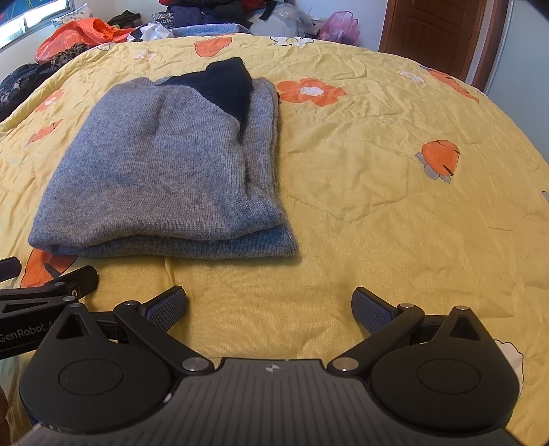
Please tell me the depth of the point at (442, 52) as seen from the camera. No need to be exact.
146 cm
Answer this for the image: the point at (458, 170) closer to the camera than the point at (291, 76)?
yep
So how far away from us is the point at (133, 83) in this picture? No need to be exact.
26 cm
What's the depth of the point at (205, 219) in this frame? No need to be exact.
15 cm
40 cm — is the point at (417, 271) closer than that to the camera?
yep
Please tell me the depth of the point at (138, 141) as seen from the camera. No need to be exact.
18 cm
